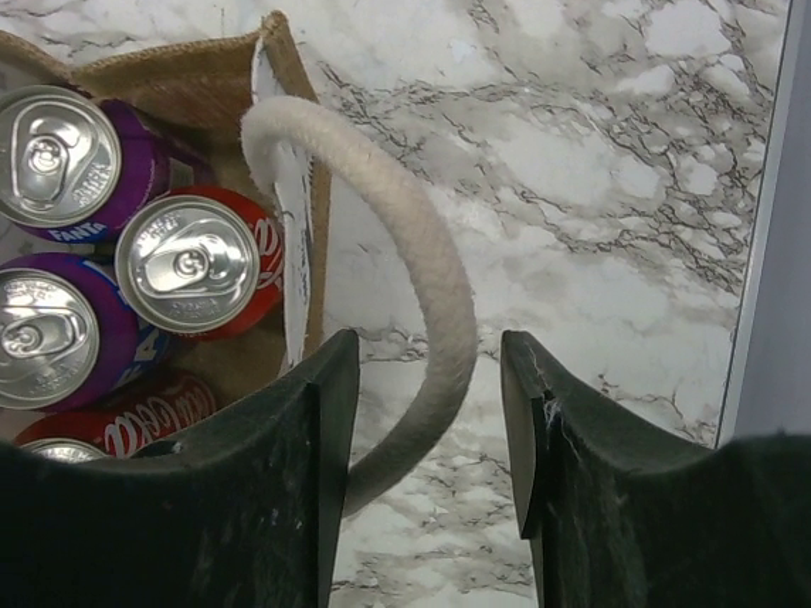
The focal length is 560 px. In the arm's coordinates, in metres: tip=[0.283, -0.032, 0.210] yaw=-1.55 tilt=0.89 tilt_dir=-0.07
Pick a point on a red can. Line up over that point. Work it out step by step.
Red can: at (200, 254)
Spot straight below the gripper: (430, 338)
Gap right in the image ≈ -0.083 m
Gap up in the image ≈ 0.026 m
Image right, in the arm's axes = (cos(yaw), sin(yaw)) = (cos(-1.55), sin(-1.55)) = (0.021, -1.000)
Image up, in the arm's axes = (-sin(yaw), cos(yaw)) = (1.000, 0.021)
Move = gap right × image right + gap up × image up = -0.083 × (0.021, -1.000) + 0.026 × (1.000, 0.021) = (0.024, 0.084) m
Target = tip + move = (0.283, -0.032) + (0.024, 0.084) = (0.307, 0.052) m
Length of the move = √(0.024² + 0.084²) = 0.087 m
Lined up already (within 0.02 m)? 0.087 ≥ 0.02, so no
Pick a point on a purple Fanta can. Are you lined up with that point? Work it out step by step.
Purple Fanta can: at (74, 342)
Spot straight below the gripper: (430, 338)
Gap right in the image ≈ -0.131 m
Gap up in the image ≈ -0.008 m
Image right, in the arm's axes = (cos(yaw), sin(yaw)) = (cos(-1.55), sin(-1.55)) = (0.021, -1.000)
Image up, in the arm's axes = (-sin(yaw), cos(yaw)) = (1.000, 0.021)
Move = gap right × image right + gap up × image up = -0.131 × (0.021, -1.000) + (-0.008) × (1.000, 0.021) = (-0.011, 0.131) m
Target = tip + move = (0.283, -0.032) + (-0.011, 0.131) = (0.272, 0.099) m
Length of the move = √((-0.011)² + 0.131²) = 0.131 m
Lined up (within 0.02 m)? 0.131 ≥ 0.02, so no
